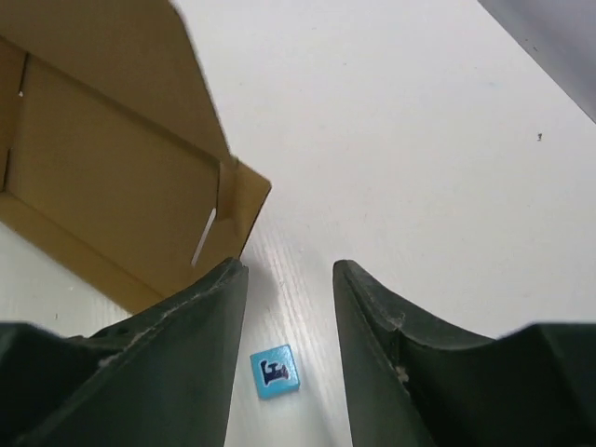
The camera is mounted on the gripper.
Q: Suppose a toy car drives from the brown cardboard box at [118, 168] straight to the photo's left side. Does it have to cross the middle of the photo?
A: no
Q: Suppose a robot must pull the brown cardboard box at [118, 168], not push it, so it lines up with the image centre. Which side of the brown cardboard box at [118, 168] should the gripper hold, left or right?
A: right
